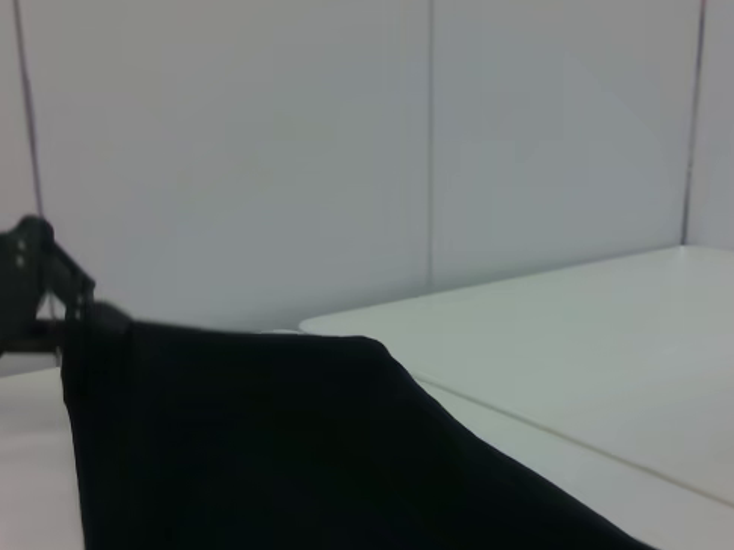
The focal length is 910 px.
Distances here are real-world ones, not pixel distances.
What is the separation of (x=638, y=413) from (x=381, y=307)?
1.171 ft

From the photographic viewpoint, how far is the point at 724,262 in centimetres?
107.2

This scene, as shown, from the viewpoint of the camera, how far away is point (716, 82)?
1106mm

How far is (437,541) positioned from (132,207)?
17.98 inches

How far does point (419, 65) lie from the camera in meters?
0.905

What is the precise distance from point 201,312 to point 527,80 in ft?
1.411

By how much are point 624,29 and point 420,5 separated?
0.927 feet

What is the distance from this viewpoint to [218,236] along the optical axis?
2.699 feet

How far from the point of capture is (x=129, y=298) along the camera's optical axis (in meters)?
0.785

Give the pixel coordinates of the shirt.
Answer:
(339,506)

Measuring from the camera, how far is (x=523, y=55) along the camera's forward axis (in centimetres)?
97.4

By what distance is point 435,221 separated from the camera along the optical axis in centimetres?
95.9

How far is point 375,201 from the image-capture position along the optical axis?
91.1 centimetres

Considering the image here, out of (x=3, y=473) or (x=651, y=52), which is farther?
(x=651, y=52)

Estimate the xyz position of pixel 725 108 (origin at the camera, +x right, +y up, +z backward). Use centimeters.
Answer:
(42.7, 19.8, -110.0)

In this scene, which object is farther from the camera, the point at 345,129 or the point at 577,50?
the point at 577,50

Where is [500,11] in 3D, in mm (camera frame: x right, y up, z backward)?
(136, 268, -945)

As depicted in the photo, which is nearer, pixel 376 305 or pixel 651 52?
pixel 376 305
